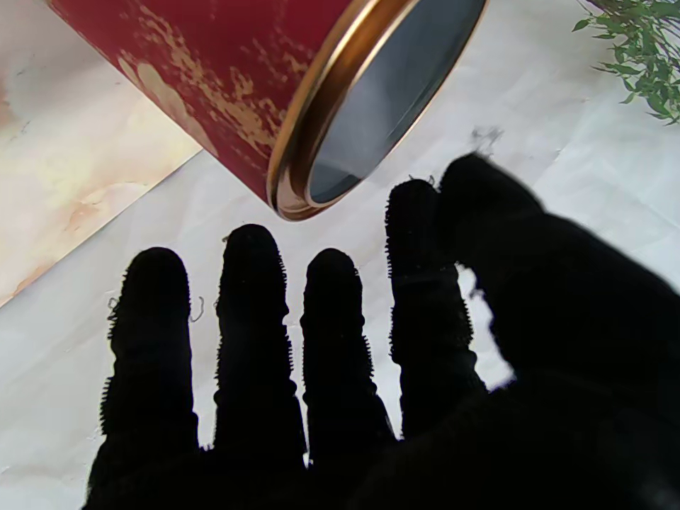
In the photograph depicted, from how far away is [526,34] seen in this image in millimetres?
525

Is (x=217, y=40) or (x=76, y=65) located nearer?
(x=217, y=40)

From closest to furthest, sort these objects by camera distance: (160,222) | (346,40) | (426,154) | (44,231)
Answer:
1. (346,40)
2. (44,231)
3. (160,222)
4. (426,154)

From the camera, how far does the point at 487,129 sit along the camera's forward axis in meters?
0.437

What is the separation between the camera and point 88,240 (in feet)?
1.011

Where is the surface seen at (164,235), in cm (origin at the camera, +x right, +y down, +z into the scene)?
(-15.5, -1.7, 33.5)

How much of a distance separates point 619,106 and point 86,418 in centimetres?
61.3

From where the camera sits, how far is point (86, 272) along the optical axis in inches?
11.78

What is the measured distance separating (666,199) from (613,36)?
0.856 feet

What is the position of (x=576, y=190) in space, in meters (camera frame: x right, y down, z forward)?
(0.240, -0.066, 0.401)

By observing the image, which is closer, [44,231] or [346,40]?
[346,40]

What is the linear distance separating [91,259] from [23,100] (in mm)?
143

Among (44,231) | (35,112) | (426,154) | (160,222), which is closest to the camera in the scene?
(35,112)

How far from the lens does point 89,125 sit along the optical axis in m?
0.235

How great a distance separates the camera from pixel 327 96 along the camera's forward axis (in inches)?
2.99

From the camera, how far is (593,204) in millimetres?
395

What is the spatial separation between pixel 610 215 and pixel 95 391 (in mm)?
476

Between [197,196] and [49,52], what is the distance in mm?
190

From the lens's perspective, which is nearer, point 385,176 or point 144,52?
point 144,52

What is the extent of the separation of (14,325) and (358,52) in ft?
1.079

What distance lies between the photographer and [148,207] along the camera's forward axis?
1.101 feet

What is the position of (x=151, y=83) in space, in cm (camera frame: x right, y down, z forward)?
(-4.8, -4.4, 9.6)

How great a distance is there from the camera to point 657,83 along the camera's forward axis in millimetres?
485
